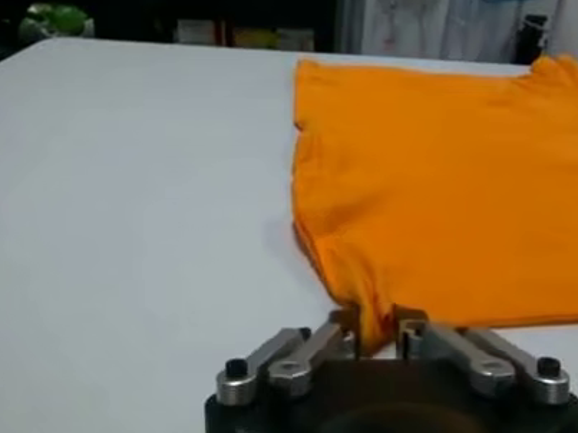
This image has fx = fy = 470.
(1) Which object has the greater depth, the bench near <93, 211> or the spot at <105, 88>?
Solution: the spot at <105, 88>
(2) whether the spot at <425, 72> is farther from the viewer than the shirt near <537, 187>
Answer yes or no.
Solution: yes
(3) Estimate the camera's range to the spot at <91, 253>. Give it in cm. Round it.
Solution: 27 centimetres
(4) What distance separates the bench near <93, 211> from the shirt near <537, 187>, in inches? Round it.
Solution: 12 inches
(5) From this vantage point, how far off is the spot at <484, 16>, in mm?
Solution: 1904 millimetres
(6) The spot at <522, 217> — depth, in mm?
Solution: 299 millimetres
